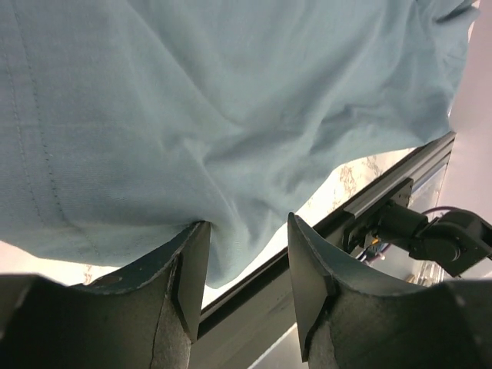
(1) In this image, is the cloth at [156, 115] less than 5.4 centimetres from the tips of the fingers? True or false?
Solution: False
